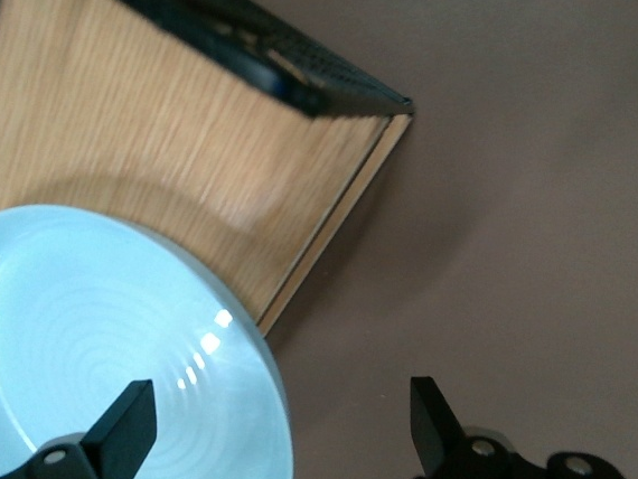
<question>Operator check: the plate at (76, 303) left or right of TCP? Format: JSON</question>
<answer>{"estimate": "left"}</answer>
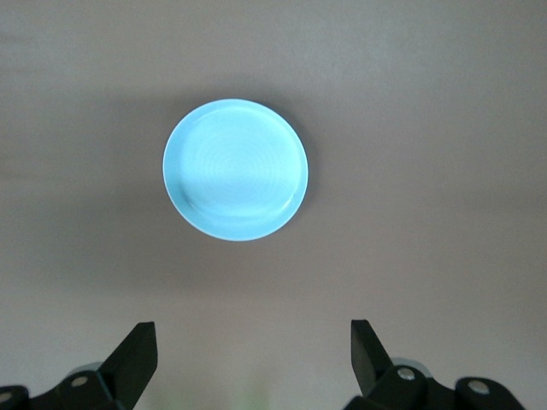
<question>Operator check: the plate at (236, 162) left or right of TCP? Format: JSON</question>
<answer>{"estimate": "left"}</answer>
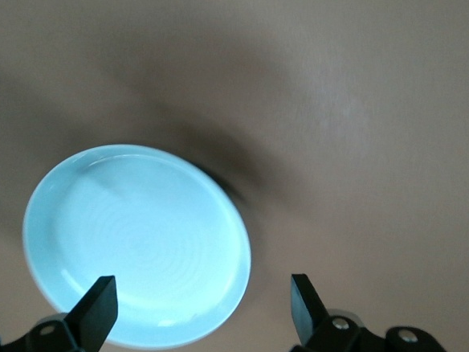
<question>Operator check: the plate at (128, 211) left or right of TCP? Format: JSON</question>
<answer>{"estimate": "left"}</answer>
